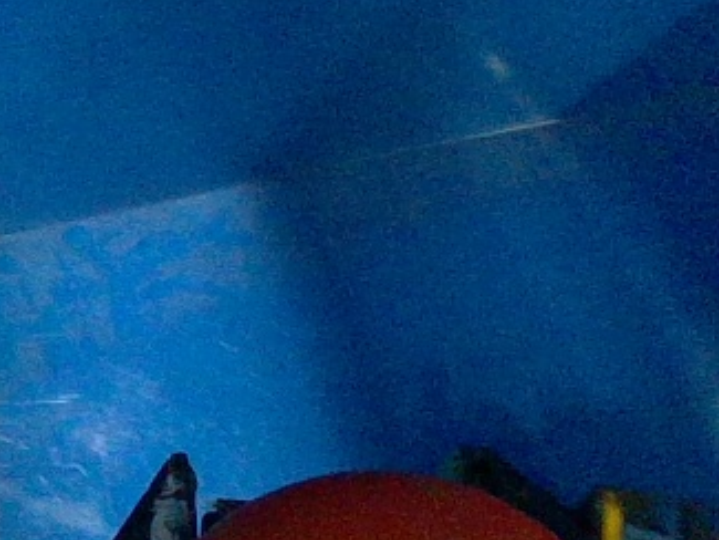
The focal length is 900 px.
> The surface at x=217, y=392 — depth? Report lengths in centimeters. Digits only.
28.3
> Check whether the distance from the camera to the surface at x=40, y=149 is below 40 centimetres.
yep
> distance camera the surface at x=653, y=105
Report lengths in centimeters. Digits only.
34.9
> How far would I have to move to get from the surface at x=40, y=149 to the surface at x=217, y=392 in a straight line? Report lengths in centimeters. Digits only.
9.8
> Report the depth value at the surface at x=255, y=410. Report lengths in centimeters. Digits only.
28.2
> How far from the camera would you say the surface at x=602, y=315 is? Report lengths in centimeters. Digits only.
31.3
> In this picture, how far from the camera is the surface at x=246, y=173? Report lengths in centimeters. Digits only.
33.4
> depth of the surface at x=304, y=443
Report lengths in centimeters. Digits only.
27.9
